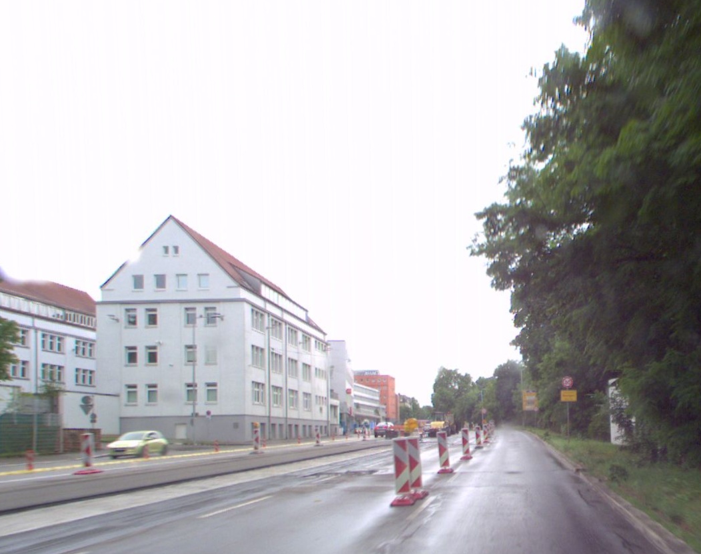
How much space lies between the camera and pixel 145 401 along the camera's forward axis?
2726 inches

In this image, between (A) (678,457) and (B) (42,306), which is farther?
(B) (42,306)

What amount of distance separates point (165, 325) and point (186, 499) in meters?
57.9

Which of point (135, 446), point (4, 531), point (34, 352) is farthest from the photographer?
point (34, 352)

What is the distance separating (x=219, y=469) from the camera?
22220 mm

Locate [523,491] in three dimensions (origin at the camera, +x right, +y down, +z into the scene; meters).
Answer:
(3.59, 4.35, 12.68)

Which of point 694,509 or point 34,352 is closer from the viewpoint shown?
point 694,509

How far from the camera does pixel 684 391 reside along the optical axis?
12.7 metres

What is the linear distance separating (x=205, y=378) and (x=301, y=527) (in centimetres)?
5989

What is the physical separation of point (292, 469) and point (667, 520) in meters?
16.8

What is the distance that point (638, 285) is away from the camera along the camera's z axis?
22591 mm

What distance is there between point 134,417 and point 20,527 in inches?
2385

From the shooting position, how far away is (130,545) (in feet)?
29.0

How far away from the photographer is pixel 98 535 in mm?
10096

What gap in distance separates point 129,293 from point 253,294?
450 inches

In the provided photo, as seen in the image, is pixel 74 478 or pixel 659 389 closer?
pixel 659 389

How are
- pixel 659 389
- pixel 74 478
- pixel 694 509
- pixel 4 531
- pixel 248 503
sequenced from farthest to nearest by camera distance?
pixel 74 478
pixel 659 389
pixel 248 503
pixel 4 531
pixel 694 509

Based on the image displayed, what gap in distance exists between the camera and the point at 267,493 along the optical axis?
48.2 ft

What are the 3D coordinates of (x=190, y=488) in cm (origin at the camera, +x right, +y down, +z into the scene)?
(-392, 530, 1710)

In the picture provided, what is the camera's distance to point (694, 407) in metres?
14.0

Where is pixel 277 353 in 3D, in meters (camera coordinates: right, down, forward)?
(-7.62, 8.74, 77.78)

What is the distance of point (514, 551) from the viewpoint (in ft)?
22.9

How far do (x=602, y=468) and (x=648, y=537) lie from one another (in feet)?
28.7
